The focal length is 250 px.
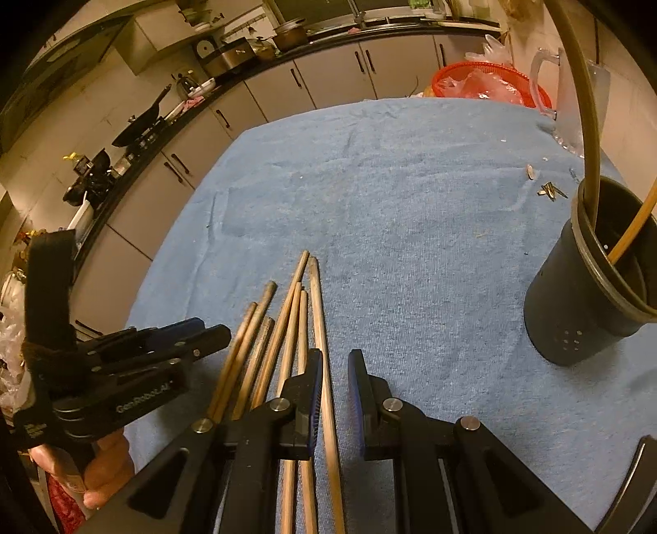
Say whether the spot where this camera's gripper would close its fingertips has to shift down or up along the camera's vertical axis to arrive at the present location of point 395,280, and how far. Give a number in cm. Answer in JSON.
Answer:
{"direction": "up", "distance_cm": 4.4}

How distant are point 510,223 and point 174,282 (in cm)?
37.4

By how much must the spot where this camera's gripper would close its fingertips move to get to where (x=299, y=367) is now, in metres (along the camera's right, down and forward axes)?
(-0.024, 0.019, 0.045)

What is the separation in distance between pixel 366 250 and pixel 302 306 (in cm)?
6.9

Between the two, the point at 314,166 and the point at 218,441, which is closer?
the point at 218,441

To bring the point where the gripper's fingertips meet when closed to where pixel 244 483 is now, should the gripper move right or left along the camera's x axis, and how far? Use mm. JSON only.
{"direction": "left", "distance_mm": 22}

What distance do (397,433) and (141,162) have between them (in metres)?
1.149

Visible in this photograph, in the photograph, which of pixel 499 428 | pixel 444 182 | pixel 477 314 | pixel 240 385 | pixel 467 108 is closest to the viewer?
pixel 499 428

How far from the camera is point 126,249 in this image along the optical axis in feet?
2.359

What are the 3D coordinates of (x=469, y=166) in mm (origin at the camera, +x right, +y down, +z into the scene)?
(146, -131, 216)

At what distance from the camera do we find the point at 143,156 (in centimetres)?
71.1

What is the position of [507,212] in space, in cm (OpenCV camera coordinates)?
(15.8, -7.0, 17.9)

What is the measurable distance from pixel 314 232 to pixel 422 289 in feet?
0.377

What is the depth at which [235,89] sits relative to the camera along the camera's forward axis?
1.031 meters

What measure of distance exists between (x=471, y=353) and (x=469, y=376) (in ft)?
0.052

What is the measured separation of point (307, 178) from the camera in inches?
11.11

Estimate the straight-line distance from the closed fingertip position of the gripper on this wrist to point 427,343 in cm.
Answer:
6.9

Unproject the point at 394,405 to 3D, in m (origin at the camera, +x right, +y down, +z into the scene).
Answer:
(0.022, 0.040, 0.079)

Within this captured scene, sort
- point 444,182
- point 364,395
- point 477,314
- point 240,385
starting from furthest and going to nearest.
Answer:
1. point 444,182
2. point 240,385
3. point 477,314
4. point 364,395

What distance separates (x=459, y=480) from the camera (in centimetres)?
4.9

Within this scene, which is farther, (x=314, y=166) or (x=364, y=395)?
(x=314, y=166)

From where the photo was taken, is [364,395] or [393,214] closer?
[364,395]

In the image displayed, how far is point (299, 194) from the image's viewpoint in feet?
0.889

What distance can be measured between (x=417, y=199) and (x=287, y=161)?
0.201 metres

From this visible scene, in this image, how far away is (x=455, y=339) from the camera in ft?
0.502

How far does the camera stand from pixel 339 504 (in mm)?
120

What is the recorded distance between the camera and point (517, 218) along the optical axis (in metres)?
0.173
